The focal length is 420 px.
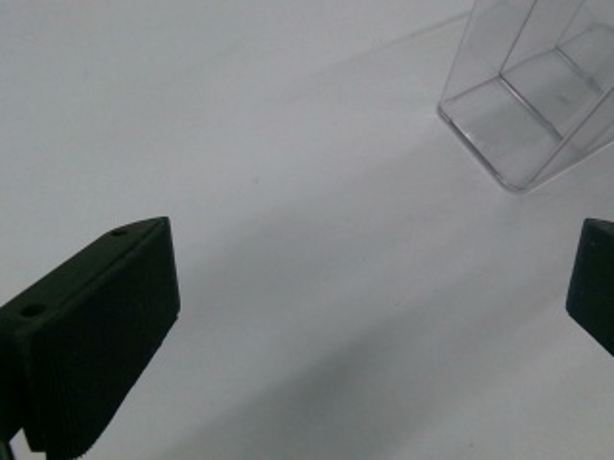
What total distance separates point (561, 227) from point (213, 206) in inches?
5.91

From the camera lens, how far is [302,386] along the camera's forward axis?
15.0 centimetres

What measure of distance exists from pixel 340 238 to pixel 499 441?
0.310 ft

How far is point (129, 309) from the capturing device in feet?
0.263

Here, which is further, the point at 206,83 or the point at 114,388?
the point at 206,83

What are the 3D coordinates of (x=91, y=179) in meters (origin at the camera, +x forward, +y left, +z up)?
(0.190, 0.094, 0.022)

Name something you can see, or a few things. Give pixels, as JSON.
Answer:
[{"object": "clear box", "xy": [551, 106]}]

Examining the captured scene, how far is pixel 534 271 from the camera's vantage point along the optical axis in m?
0.163

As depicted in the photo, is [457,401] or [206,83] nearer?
[457,401]

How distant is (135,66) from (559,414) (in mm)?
244

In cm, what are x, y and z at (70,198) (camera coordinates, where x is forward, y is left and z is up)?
(18.7, 10.0, 1.4)

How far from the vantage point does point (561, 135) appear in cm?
19.0

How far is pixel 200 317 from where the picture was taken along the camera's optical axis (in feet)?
0.533

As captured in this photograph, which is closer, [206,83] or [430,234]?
[430,234]

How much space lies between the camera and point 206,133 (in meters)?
0.199

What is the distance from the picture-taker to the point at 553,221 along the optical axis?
172 millimetres

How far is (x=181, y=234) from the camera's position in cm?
17.8

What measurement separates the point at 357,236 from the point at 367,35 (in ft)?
0.392
